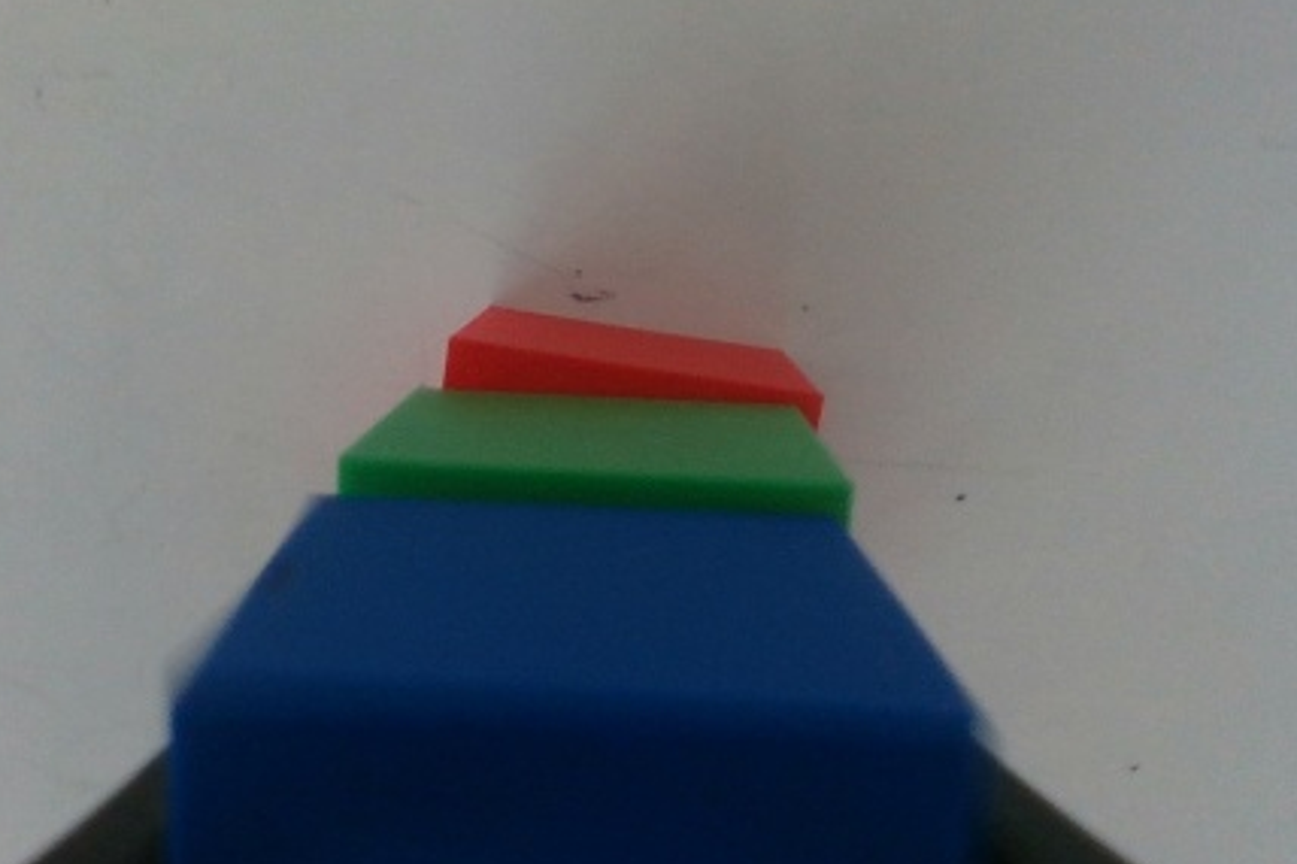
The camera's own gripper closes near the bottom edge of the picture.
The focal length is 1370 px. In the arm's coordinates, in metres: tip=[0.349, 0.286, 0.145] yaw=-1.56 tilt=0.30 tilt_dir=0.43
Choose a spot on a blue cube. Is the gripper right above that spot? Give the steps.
Blue cube: at (577, 756)
Where the gripper would land: (602, 601)
Error right in the picture ≈ 0.005 m
Error up in the picture ≈ 0.018 m, after correcting for the viewing angle (in raw pixels, the point is below the landing spot)
Picture right, in the arm's axes = (cos(yaw), sin(yaw)) = (cos(-1.56), sin(-1.56)) = (0.011, -1.000)
Picture up, in the arm's axes = (-sin(yaw), cos(yaw)) = (1.000, 0.011)
Move = error right × picture right + error up × picture up = 0.005 × (0.011, -1.000) + 0.018 × (1.000, 0.011) = (0.018, -0.005) m
New position = tip + move = (0.349, 0.286) + (0.018, -0.005) = (0.367, 0.281) m
Length of the move = √(0.018² + (-0.005)²) = 0.019 m
Lined up (within 0.02 m)? 0.019 < 0.02, so yes
